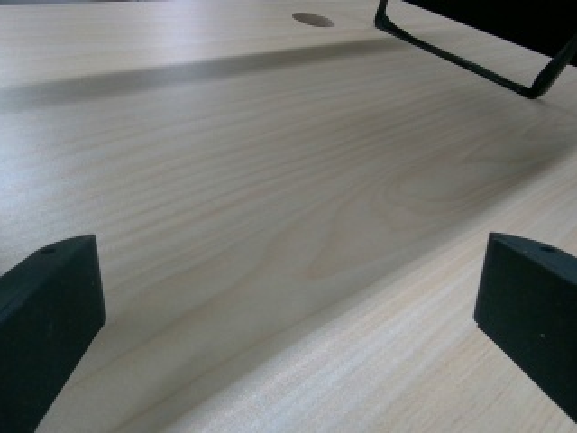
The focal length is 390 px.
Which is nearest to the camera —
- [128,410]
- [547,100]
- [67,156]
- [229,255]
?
[128,410]

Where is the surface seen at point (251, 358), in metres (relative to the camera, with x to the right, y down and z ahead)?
(-0.013, 0.047, 0.130)

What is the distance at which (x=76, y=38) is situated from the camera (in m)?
0.287

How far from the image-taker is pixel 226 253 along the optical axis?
6.35 inches

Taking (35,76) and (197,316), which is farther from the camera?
(35,76)

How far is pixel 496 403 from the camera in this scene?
13.8 cm

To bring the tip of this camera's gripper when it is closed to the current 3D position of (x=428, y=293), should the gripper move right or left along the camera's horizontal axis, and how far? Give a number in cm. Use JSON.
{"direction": "right", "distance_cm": 5.8}

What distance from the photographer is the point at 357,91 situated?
0.316 m

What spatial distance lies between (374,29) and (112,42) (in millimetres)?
301

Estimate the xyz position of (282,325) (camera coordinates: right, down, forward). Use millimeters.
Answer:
(-3, 39, 142)

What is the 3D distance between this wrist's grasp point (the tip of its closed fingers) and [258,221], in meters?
0.068

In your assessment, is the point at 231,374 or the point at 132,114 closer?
the point at 231,374

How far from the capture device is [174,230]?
0.164 m

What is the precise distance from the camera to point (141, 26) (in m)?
0.331

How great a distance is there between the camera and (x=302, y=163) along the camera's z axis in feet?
0.734

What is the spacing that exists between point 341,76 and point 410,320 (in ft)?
0.775

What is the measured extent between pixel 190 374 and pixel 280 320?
3.8 cm

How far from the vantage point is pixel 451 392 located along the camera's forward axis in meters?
0.137

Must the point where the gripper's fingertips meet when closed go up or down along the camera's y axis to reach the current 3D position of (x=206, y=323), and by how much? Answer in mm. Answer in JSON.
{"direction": "down", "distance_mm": 30}

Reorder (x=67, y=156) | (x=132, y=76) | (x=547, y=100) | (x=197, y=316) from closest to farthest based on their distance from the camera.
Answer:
(x=197, y=316) → (x=67, y=156) → (x=132, y=76) → (x=547, y=100)

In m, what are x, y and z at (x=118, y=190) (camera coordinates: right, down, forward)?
(-0.079, -0.012, 0.175)

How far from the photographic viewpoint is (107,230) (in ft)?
0.512

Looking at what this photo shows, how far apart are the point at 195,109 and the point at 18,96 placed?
10.2 centimetres

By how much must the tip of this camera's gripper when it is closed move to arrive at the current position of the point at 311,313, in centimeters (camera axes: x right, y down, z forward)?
(0.8, 2.9, 3.5)

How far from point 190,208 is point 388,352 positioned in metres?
0.102

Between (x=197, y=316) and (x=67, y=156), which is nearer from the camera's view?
(x=197, y=316)

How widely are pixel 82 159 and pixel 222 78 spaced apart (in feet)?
0.446
